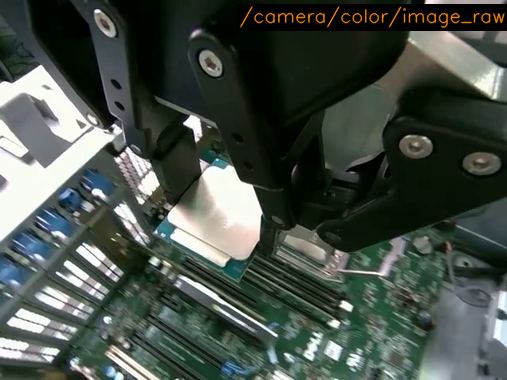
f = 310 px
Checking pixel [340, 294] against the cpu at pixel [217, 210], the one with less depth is the cpu at pixel [217, 210].
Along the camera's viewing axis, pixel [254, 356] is 11.1 in out.
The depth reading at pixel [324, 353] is 11.3 in.
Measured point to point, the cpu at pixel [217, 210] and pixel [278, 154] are 2.7 in apart.
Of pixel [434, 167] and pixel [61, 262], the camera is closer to pixel [434, 167].
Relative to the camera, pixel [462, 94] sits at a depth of 2.4 in.
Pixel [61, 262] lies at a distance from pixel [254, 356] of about 7.1 in.
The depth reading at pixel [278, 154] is 3.4 in.
